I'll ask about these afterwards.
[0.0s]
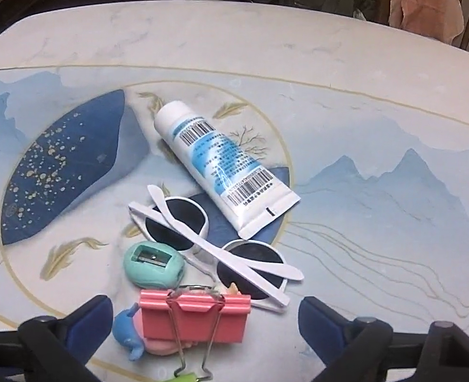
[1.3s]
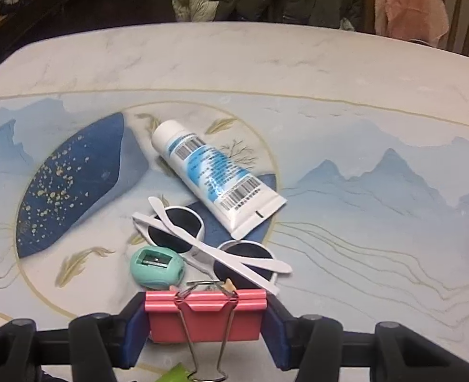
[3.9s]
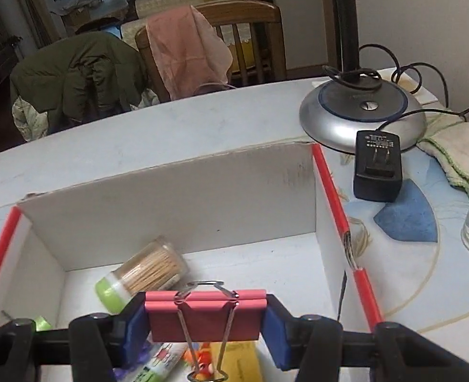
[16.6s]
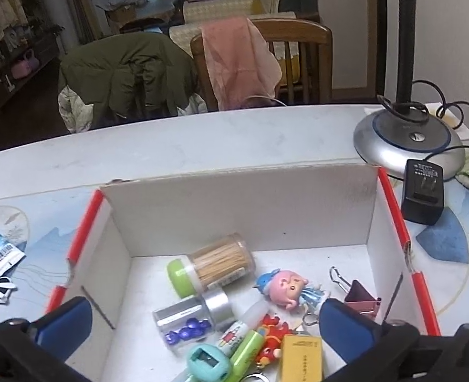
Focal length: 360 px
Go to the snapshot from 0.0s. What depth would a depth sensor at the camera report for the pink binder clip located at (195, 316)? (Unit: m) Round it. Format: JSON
{"result_m": 0.15}
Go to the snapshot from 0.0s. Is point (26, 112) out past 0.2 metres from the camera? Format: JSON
{"result": true}
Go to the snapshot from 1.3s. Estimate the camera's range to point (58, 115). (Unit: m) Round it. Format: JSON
{"result_m": 0.40}
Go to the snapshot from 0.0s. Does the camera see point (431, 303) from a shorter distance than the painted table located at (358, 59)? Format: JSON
{"result": true}
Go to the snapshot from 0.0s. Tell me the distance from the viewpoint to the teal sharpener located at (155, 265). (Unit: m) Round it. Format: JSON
{"result_m": 0.21}
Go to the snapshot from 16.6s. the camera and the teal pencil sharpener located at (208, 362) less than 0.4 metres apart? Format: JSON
{"result": true}
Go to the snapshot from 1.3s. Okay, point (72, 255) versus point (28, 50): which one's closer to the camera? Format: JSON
{"result": "point (72, 255)"}
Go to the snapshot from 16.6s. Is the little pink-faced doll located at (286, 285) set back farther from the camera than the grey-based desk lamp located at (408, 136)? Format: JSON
{"result": false}
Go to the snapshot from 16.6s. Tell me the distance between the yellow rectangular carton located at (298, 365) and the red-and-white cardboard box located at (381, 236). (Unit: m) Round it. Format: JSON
{"result_m": 0.15}
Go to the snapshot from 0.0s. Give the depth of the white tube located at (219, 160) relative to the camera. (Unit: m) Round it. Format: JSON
{"result_m": 0.26}
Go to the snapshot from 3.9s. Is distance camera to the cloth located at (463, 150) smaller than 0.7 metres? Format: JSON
{"result": true}
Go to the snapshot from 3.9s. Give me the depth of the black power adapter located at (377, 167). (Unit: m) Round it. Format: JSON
{"result_m": 0.35}
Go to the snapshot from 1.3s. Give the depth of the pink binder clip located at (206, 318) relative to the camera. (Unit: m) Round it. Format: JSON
{"result_m": 0.13}
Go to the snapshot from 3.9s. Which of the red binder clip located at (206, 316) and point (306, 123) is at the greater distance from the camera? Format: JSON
{"result": "point (306, 123)"}
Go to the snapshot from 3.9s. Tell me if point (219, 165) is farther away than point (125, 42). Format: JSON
{"result": false}
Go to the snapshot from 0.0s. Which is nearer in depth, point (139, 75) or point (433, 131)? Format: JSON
{"result": "point (433, 131)"}
